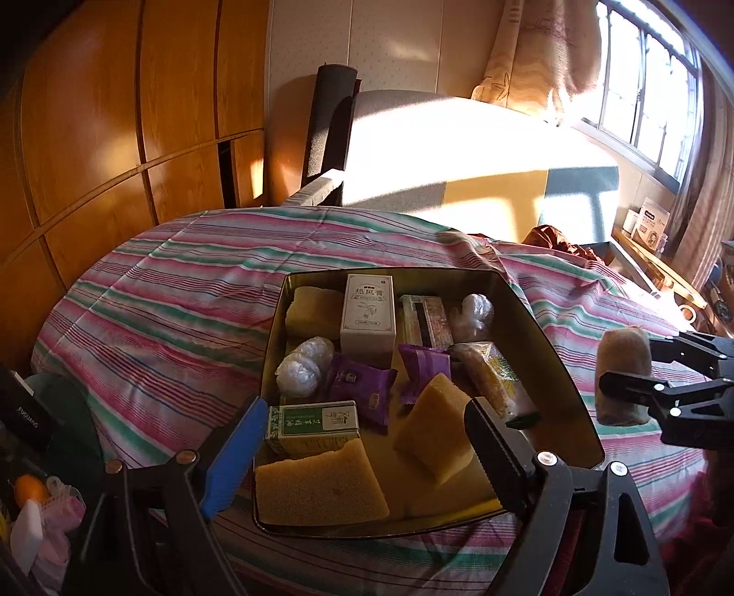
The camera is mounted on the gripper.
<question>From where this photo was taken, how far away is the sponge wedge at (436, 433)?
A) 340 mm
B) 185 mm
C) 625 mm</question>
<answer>B</answer>
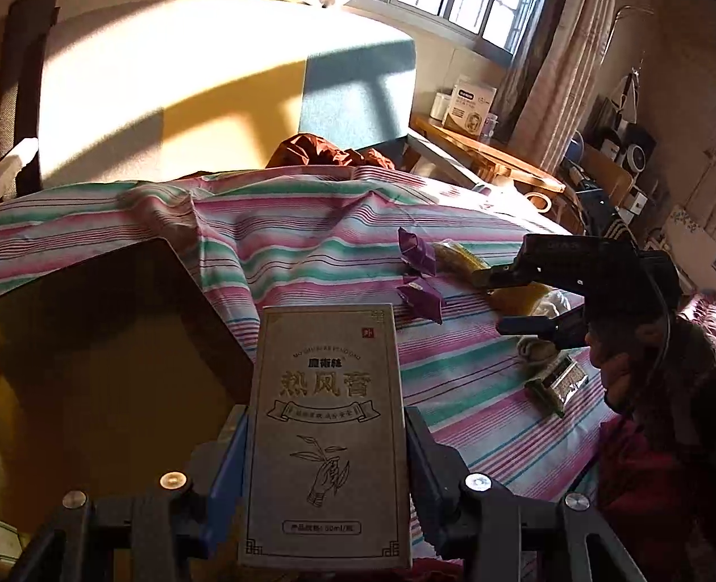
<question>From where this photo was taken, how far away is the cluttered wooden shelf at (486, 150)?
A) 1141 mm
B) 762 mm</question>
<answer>A</answer>
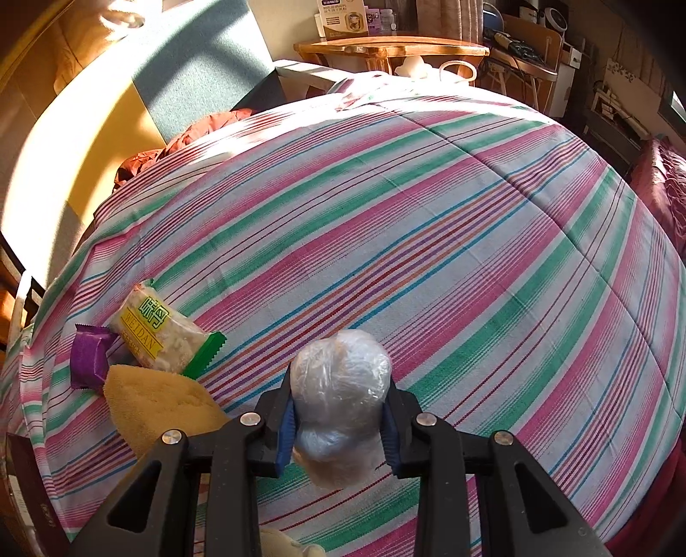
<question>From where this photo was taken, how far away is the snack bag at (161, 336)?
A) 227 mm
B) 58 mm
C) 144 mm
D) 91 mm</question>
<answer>C</answer>
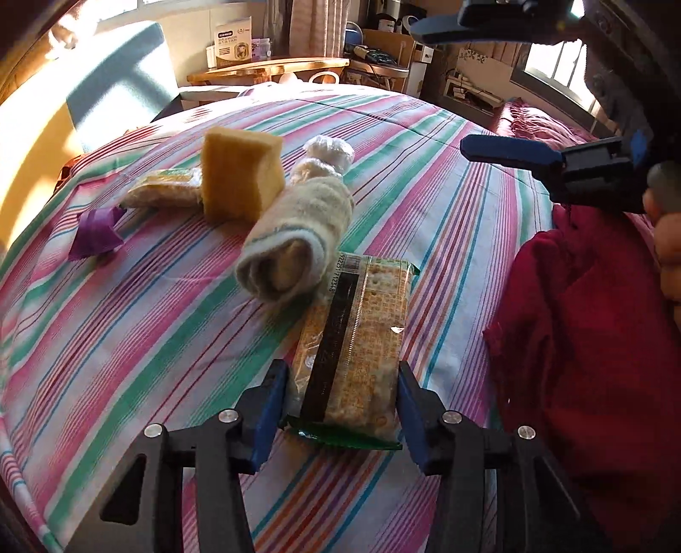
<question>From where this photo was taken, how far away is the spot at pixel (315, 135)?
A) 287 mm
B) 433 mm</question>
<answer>A</answer>
